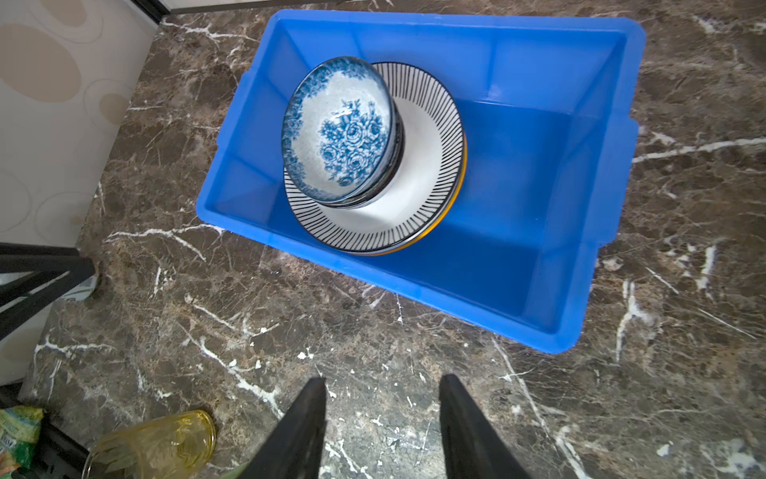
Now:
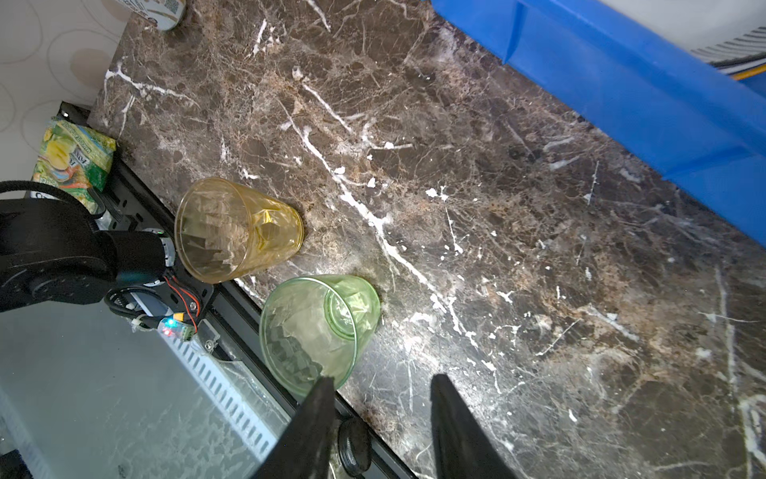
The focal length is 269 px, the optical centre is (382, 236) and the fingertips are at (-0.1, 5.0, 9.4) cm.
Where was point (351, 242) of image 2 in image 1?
[254, 422]
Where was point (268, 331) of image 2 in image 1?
out of view
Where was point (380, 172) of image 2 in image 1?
[262, 353]
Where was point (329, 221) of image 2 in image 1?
[233, 410]
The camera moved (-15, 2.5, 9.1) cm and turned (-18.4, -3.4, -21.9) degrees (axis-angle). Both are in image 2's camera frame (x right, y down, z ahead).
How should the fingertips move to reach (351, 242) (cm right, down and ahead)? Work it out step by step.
Same point in image 1: (254, 422)
Lens distortion: small
Corrected for the turn = (254, 422) rotated by (18.4, 3.4, 21.9) degrees = (250, 266)
Shift in x = 250 − 351 = -101 px
Pixels from centre = 250 − 382 = -132 px
Depth = (focal length × move right − pixels from centre × move ahead) / shift = (269 × (-15) − (-132) × 9.1) / (-101) = (-4035 − (-1201.2)) / (-101) = -2833.8 / (-101) = 28.1 cm
Right of the camera = (x − centre x) × depth / focal length = (351 − 382) × 28.1 / 269 = -3.2 cm
Down from the camera = (y − centre y) × depth / focal length = (242 − 236) × 28.1 / 269 = 0.6 cm
Offset = (right, down, depth) − fingertips = (-3.2, 0.6, 28.1) − (-0.1, 5.0, 9.4) = (-3.1, -4.4, 18.7) cm
Would the fingertips close on that exact spot? no
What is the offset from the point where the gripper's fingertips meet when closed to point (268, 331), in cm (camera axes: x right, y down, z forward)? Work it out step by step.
Same point in image 1: out of view, so can't triangulate
Estimated depth ≈ 21.5 cm
Right of the camera ≈ -9.2 cm
Down from the camera ≈ 7.1 cm
Offset = (right, down, depth) − fingertips = (-9.2, 7.1, 21.5) − (-0.1, 5.0, 9.4) = (-9.1, 2.1, 12.1) cm
Would the fingertips close on that exact spot? no
